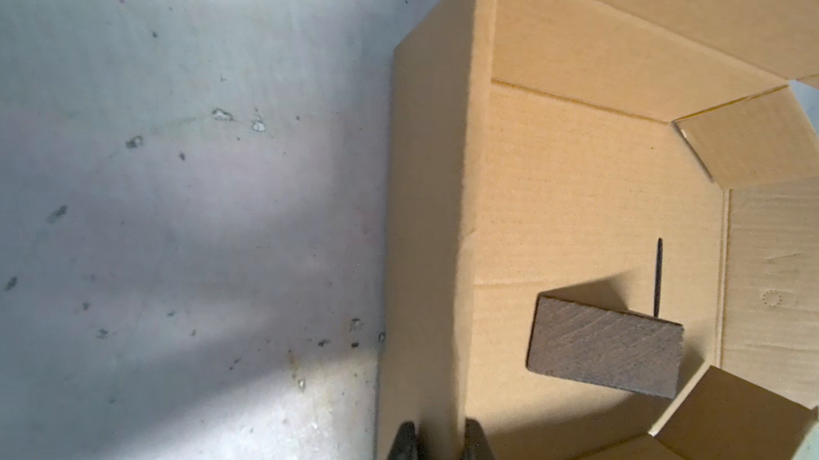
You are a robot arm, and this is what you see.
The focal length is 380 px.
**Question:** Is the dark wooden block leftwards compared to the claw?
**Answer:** No.

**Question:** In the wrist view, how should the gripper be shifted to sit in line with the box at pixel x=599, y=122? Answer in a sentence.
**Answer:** 7.3 centimeters to the right and 4.9 centimeters up should do it.

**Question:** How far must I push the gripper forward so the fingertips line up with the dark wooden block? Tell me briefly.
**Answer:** 5.6 centimeters ahead.

